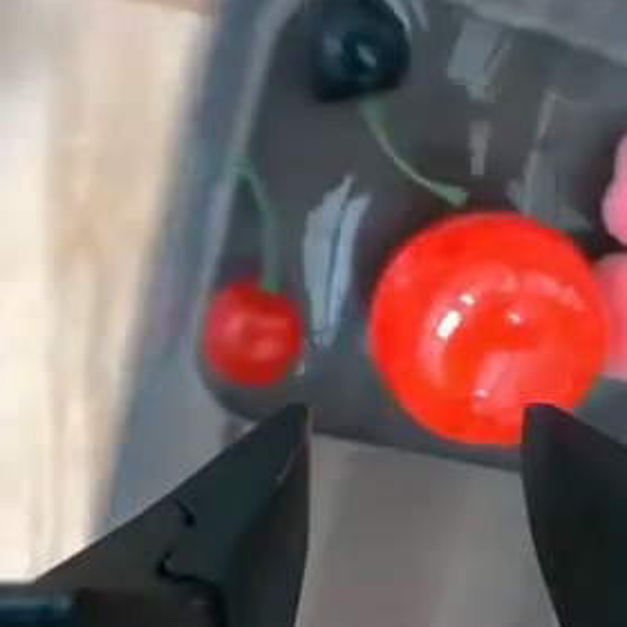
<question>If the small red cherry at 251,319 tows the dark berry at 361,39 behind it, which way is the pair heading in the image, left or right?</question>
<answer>Left</answer>
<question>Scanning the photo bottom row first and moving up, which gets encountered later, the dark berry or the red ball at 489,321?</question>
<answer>The dark berry</answer>
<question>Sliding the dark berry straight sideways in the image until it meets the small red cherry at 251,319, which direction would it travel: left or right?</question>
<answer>Left</answer>
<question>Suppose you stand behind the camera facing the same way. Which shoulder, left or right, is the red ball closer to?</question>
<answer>Right</answer>
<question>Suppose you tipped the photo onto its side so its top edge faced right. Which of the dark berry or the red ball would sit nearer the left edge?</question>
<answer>The red ball</answer>
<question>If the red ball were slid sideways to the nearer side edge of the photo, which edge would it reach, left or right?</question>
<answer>Right</answer>
